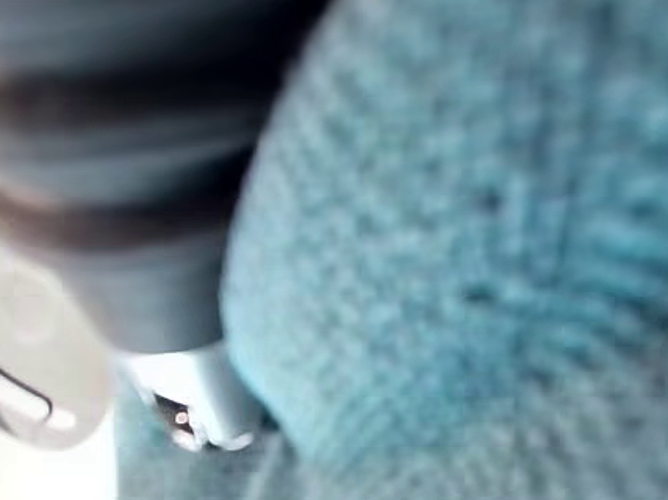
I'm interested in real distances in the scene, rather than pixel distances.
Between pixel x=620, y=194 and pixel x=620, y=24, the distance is 1.6 cm.
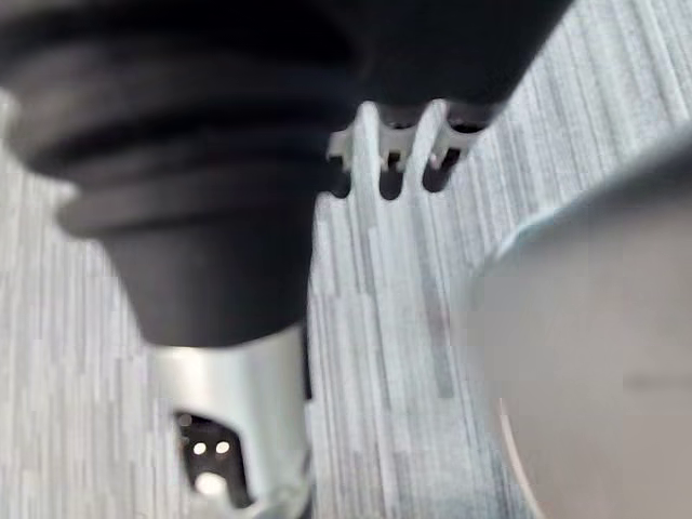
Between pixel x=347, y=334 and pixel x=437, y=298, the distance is 22.3 cm.
